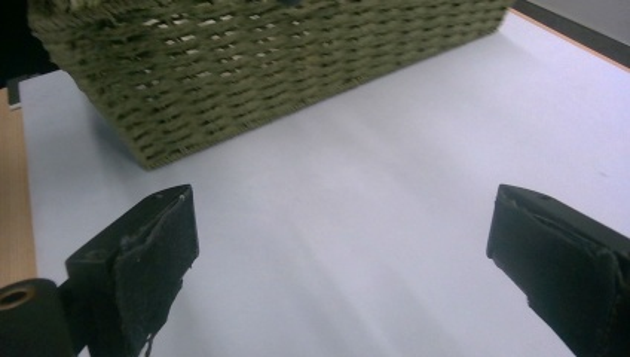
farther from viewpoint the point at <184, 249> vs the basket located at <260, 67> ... the basket located at <260, 67>
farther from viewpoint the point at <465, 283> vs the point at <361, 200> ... the point at <361, 200>
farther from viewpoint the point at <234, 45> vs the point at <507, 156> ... the point at <507, 156>
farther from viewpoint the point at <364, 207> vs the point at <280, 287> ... the point at <364, 207>
